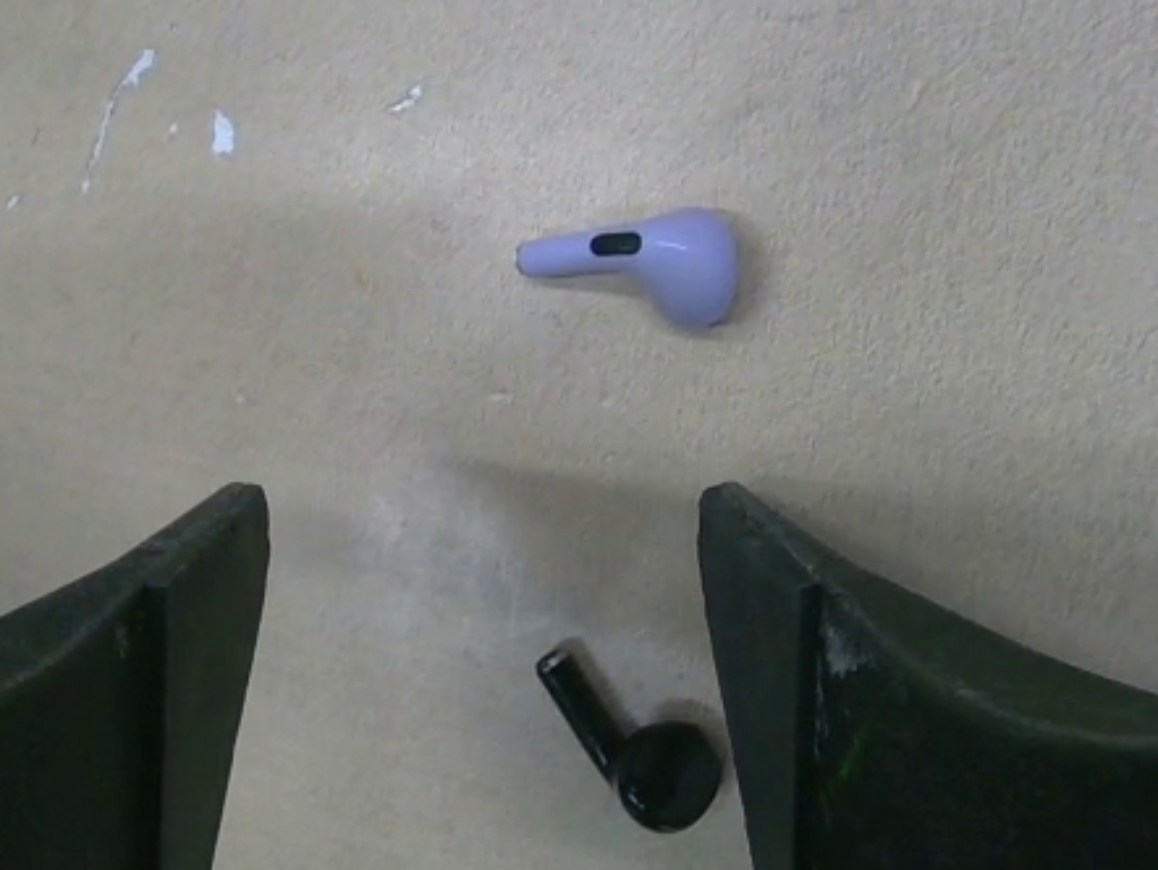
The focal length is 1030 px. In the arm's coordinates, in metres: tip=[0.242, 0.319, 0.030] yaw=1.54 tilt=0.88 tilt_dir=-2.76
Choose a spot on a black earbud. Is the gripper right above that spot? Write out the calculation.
Black earbud: pixel (664, 766)
Where the gripper would land: (532, 486)
Error right in the image ≈ 0.024 m
Error up in the image ≈ -0.039 m
Image right, in the arm's axes = (cos(yaw), sin(yaw)) = (cos(1.54), sin(1.54)) = (0.031, 1.000)
Image up, in the arm's axes = (-sin(yaw), cos(yaw)) = (-1.000, 0.031)
Move = error right × image right + error up × image up = 0.024 × (0.031, 1.000) + (-0.039) × (-1.000, 0.031) = (0.040, 0.023) m
Goal = tip + move = (0.242, 0.319) + (0.040, 0.023) = (0.282, 0.342) m
Length of the move = √(0.040² + 0.023²) = 0.046 m
Lined up (within 0.02 m)? 0.046 ≥ 0.02, so no
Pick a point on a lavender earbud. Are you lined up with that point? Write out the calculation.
Lavender earbud: pixel (679, 252)
Where the gripper would land: (532, 486)
Error right in the image ≈ 0.025 m
Error up in the image ≈ 0.037 m
Image right, in the arm's axes = (cos(yaw), sin(yaw)) = (cos(1.54), sin(1.54)) = (0.031, 1.000)
Image up, in the arm's axes = (-sin(yaw), cos(yaw)) = (-1.000, 0.031)
Move = error right × image right + error up × image up = 0.025 × (0.031, 1.000) + 0.037 × (-1.000, 0.031) = (-0.036, 0.026) m
Goal = tip + move = (0.242, 0.319) + (-0.036, 0.026) = (0.206, 0.345) m
Length of the move = √((-0.036)² + 0.026²) = 0.044 m
Lined up (within 0.02 m)? 0.044 ≥ 0.02, so no
